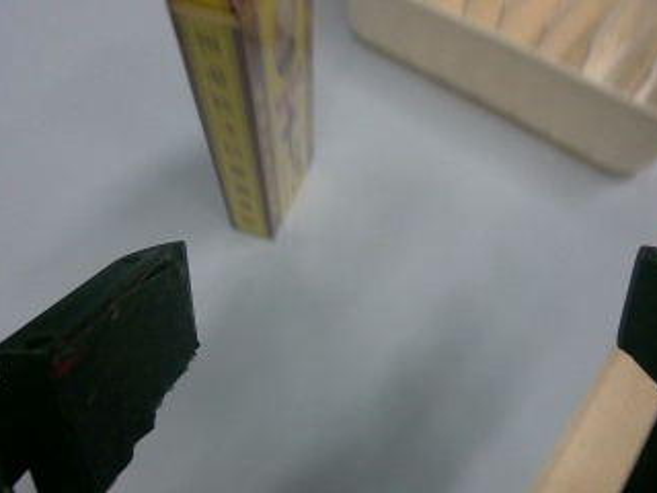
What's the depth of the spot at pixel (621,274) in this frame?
21.4 cm

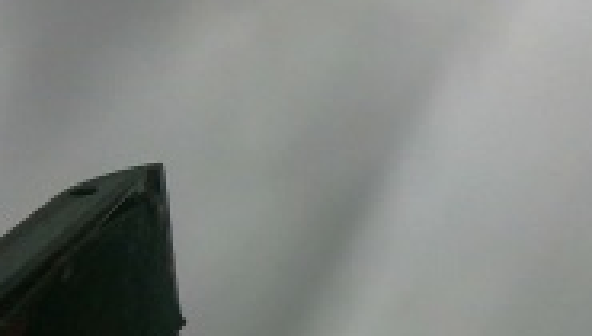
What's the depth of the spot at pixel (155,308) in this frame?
9.4 cm

